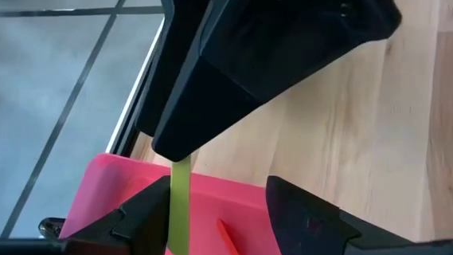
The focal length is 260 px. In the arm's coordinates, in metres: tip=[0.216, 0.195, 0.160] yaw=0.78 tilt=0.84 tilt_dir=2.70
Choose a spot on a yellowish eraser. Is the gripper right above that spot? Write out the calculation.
Yellowish eraser: at (181, 209)
Spot straight below the gripper: (273, 229)
Offset right in the picture ~ -0.013 m
Offset up in the picture ~ -0.011 m, ignoring height (the point only appears above the landing spot because of the viewpoint)
Picture right, in the arm's axes = (cos(yaw), sin(yaw)) = (cos(0.78), sin(0.78)) = (0.711, 0.703)
Picture up, in the arm's axes = (-sin(yaw), cos(yaw)) = (-0.703, 0.711)
Move = offset right * picture right + offset up * picture up = -0.013 * (0.711, 0.703) + (-0.011) * (-0.703, 0.711) = (-0.002, -0.017) m
New position = tip + move = (0.216, 0.195) + (-0.002, -0.017) = (0.214, 0.178) m
Length of the move = sqrt((-0.002)**2 + (-0.017)**2) = 0.017 m
Lined up (within 0.02 m)? 0.017 < 0.02, so yes
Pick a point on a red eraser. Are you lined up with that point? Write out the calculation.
Red eraser: at (231, 244)
Spot straight below the gripper: (273, 229)
Offset right in the picture ~ -0.042 m
Offset up in the picture ~ -0.014 m
Picture right, in the arm's axes = (cos(yaw), sin(yaw)) = (cos(0.78), sin(0.78)) = (0.711, 0.703)
Picture up, in the arm's axes = (-sin(yaw), cos(yaw)) = (-0.703, 0.711)
Move = offset right * picture right + offset up * picture up = -0.042 * (0.711, 0.703) + (-0.014) * (-0.703, 0.711) = (-0.020, -0.039) m
New position = tip + move = (0.216, 0.195) + (-0.020, -0.039) = (0.196, 0.156) m
Length of the move = sqrt((-0.020)**2 + (-0.039)**2) = 0.044 m
Lined up (within 0.02 m)? 0.044 >= 0.02, so no
